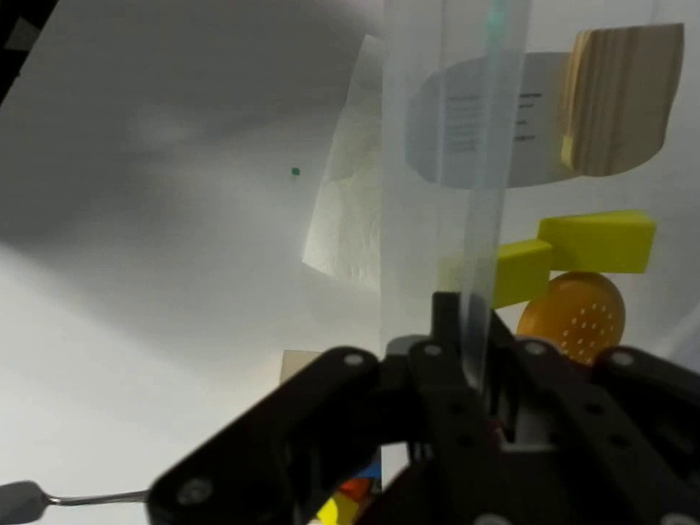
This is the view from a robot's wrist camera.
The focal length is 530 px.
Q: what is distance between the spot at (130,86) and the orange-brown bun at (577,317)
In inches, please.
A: Looks like 13.1 in.
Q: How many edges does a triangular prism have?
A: Nine edges
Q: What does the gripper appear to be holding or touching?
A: A clear, see-through plastic object
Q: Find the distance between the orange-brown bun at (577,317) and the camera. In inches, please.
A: That's 9.0 in.
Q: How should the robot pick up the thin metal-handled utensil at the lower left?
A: Grip it gently around its slim handle and lift it level.
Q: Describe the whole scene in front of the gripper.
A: A dark gripper reaches over a white surface, with a clear plastic object in front of it. To the right are yellow blocks, a toy-like bun with pale dots and a striped wooden-looking piece, while a sheet of thin white paper lies near the middle. A utensil with a metal handle sits at the lower left, and part of the surface is in shadow.
